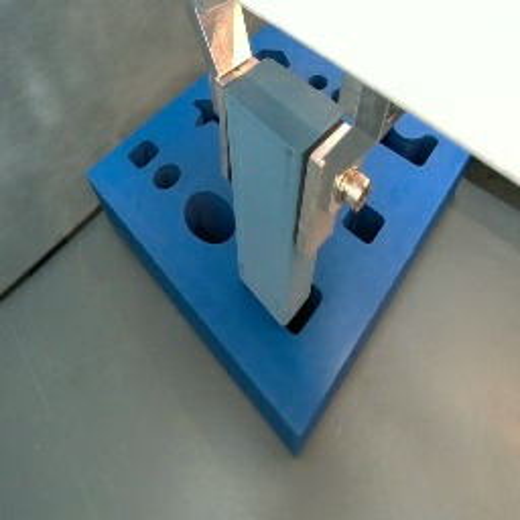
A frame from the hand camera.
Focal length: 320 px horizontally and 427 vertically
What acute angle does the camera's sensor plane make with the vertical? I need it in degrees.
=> 54
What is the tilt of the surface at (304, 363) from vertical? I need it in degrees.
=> 88
